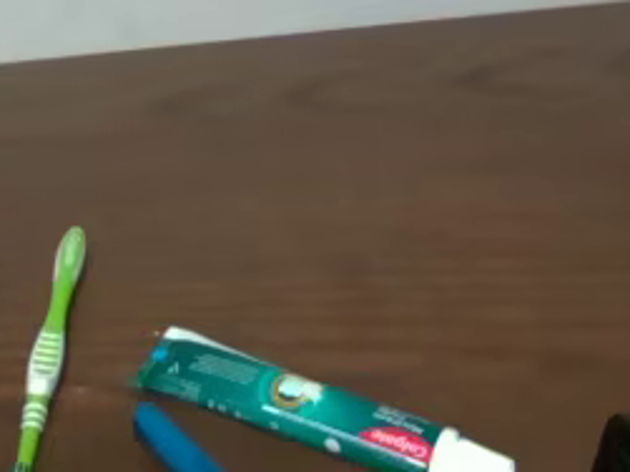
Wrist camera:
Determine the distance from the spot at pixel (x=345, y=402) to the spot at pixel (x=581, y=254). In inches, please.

Roughly 6.0 in in a straight line.

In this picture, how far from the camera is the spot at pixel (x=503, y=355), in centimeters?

The spot at pixel (x=503, y=355) sits about 34.0 cm away.

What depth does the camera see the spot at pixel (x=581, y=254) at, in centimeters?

39.1 cm from the camera.

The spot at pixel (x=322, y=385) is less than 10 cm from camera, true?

No.

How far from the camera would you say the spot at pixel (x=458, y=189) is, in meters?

Roughly 0.436 m from the viewpoint.

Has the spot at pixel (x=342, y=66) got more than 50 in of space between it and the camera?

No.

